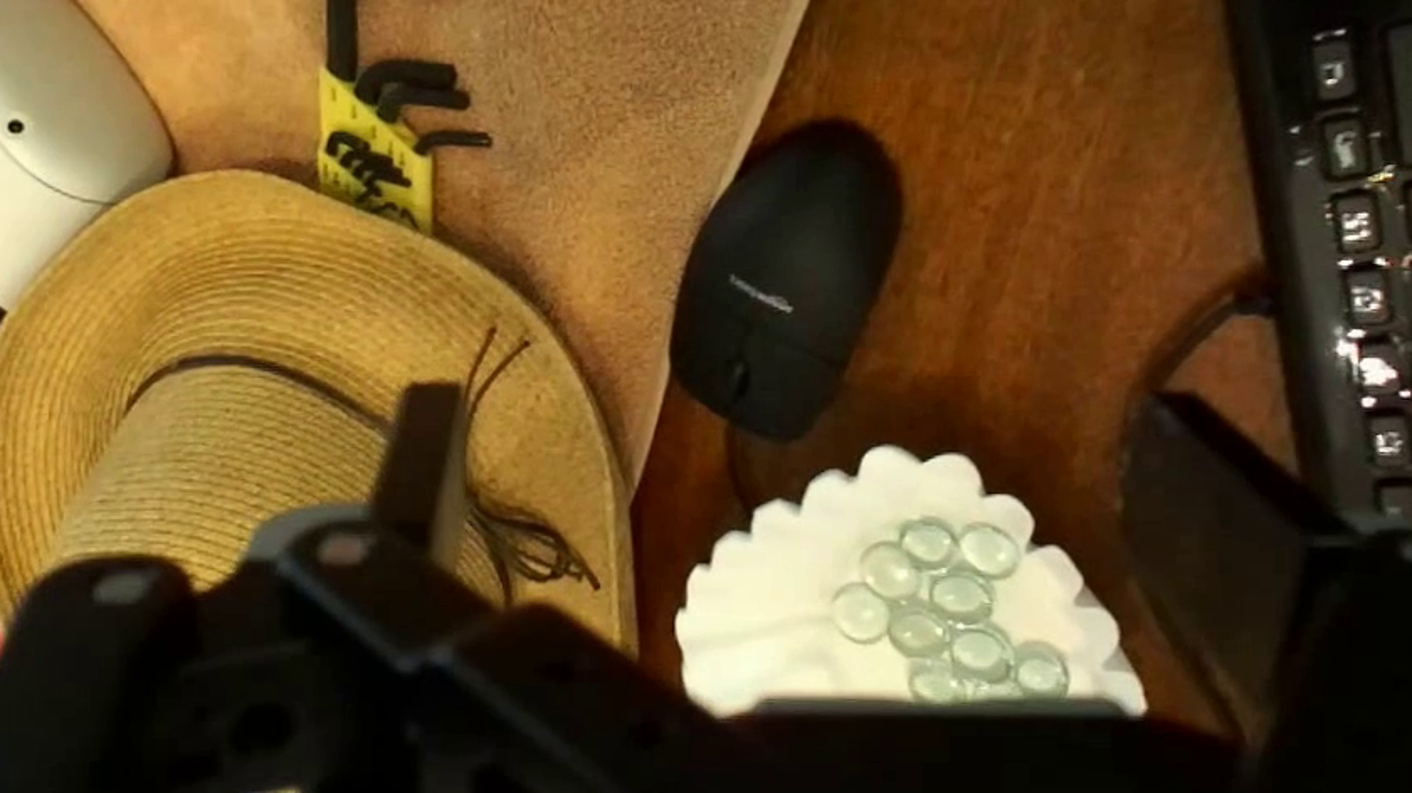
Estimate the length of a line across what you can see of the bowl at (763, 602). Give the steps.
Real size ≈ 12.2 cm
Opposite edges: (686, 583), (1082, 579)
Apparent size = √((1082 − 686)² + (583 − 579)²) = 396 px
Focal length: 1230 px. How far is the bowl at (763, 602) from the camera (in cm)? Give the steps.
Distance = focal length × real size ÷ apparent size = 1230 × 12.2 ÷ 396 = 37.9 cm
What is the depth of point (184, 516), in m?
0.404
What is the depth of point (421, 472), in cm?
13.2
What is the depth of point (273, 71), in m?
0.493
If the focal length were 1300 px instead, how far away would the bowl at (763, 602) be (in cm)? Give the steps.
Distance = focal length × real size ÷ apparent size = 1300 × 12.2 ÷ 396 = 40.1 cm
